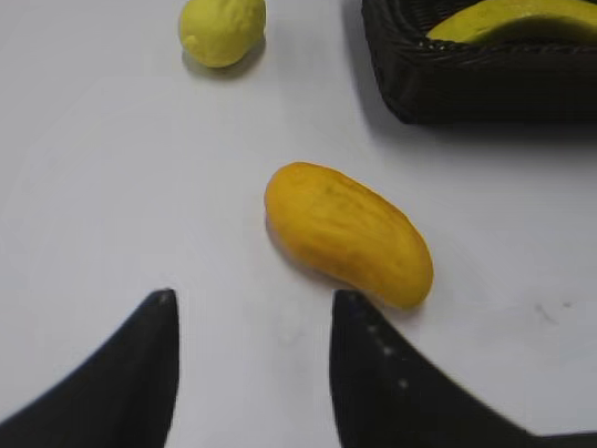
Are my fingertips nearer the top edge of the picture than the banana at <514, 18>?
no
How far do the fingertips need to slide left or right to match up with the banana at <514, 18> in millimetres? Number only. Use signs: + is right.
212
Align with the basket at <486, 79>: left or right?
right
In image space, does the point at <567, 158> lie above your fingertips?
yes
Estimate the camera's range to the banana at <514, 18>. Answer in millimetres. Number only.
442
